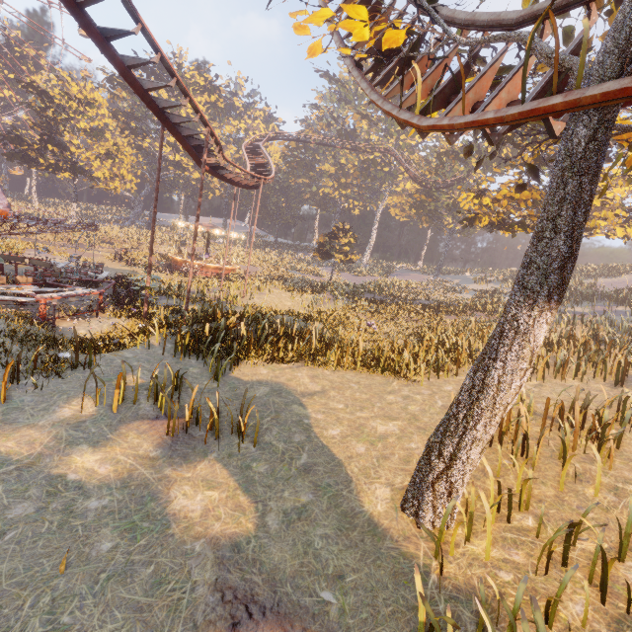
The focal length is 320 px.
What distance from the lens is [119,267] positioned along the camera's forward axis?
2917 cm

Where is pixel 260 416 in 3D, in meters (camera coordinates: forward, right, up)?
(8.52, -1.50, -2.70)

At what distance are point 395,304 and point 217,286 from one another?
15.6 meters

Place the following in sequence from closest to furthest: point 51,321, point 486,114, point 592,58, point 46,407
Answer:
point 486,114 < point 46,407 < point 51,321 < point 592,58

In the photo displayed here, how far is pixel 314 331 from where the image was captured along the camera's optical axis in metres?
13.9

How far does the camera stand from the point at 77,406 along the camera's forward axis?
291 inches

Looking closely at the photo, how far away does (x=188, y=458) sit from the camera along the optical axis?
654 centimetres

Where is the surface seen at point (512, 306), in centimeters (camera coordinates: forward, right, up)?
(448, 278, 13)

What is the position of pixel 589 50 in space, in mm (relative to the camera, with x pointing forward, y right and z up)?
(7281, 6291, 6109)

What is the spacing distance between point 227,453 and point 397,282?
1372 inches

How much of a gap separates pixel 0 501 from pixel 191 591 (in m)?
3.37

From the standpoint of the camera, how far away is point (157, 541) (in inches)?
185

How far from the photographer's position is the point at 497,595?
3.88 metres

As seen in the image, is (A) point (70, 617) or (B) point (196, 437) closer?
(A) point (70, 617)

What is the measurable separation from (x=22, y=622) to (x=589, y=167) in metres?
8.47

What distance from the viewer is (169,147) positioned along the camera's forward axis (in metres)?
51.6

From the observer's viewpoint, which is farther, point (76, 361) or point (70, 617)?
point (76, 361)

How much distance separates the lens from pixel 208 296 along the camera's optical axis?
82.8 ft

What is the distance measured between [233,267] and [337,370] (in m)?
26.7

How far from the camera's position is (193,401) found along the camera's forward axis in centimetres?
784

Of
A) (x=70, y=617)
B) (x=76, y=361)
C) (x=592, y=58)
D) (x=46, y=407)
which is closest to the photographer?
(x=70, y=617)

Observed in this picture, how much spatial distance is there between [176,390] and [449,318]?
762 inches

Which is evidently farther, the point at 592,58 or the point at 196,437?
the point at 592,58
